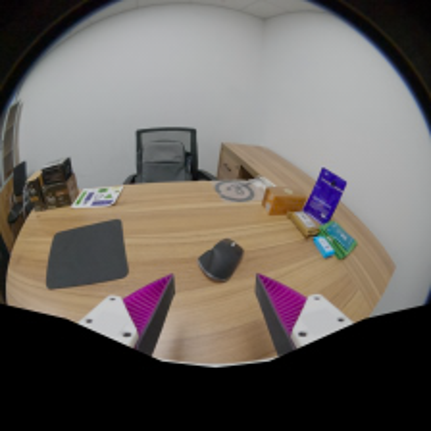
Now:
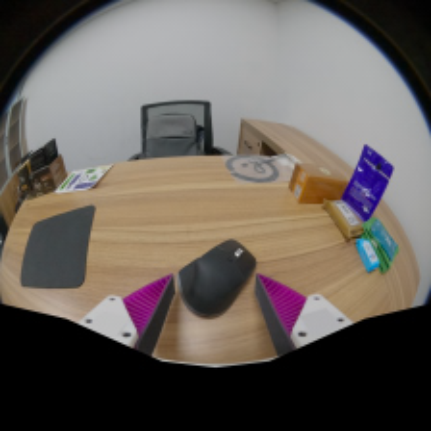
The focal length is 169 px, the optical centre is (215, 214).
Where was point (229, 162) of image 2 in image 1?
[217, 186]
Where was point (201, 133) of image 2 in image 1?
[188, 158]
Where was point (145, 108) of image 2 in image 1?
[139, 133]
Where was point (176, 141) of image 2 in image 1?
[168, 165]
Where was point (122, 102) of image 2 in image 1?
[113, 123]
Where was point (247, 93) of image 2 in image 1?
[226, 117]
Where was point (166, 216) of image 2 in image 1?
[181, 226]
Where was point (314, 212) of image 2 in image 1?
[280, 220]
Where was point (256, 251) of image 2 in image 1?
[243, 244]
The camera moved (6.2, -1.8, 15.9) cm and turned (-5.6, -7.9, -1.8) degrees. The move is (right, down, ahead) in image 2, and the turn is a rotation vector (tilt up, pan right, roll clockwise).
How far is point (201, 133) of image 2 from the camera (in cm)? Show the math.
In image 1: (188, 158)
Lens distortion: too large to triangulate
Depth ≈ 84.0 cm
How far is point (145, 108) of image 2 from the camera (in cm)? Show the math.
In image 1: (139, 133)
Lens distortion: too large to triangulate
Depth ≈ 78.4 cm
